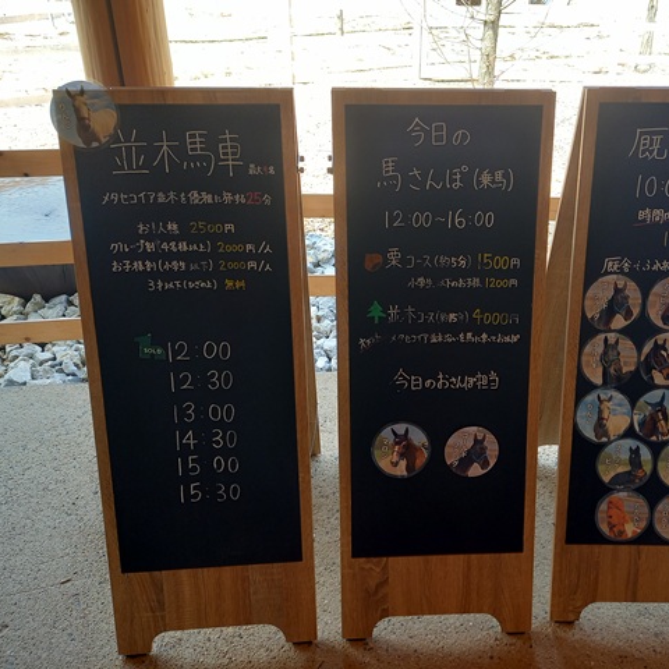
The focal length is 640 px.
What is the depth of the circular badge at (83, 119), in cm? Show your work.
Edges: (50, 114), (117, 114)
Real span: about 13.1 cm
Apparent span = 117 - 50 = 67 px
Distance from the camera = focal length * real span / apparent span = 640 * 13.1 / 67 = 125.1 cm
